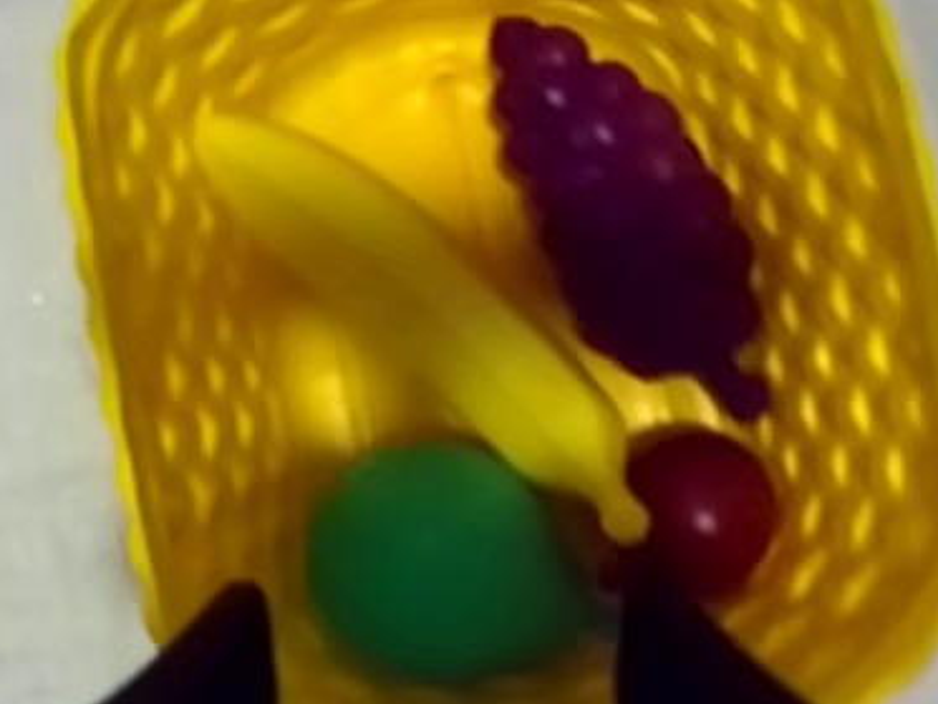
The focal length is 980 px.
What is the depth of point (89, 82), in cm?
18.3
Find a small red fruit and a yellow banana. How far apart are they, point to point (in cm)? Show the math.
Small red fruit: at (712, 510), depth ≈ 24.7 cm
Yellow banana: at (424, 316), depth ≈ 24.9 cm
Gap in the image plane ≈ 8.9 cm
Depth gap = 24.9 - 24.7 = 0.2 cm
Distance = sqrt(gap in the image plane^2 + depth gap^2) = sqrt(8.9^2 + 0.2^2) = 8.9 cm
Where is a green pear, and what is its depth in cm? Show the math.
Pixel: (442, 558)
Opposite edges: (306, 563), (578, 563)
Size in pixels = 578 - 306 = 272 px
Actual size ≈ 6.6 cm
Depth = focal length * actual size / size in pixels = 980 * 6.6 / 272 = 23.8 cm
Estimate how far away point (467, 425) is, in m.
0.262
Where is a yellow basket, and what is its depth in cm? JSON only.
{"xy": [873, 372], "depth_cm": 23.5}
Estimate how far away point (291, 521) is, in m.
0.250
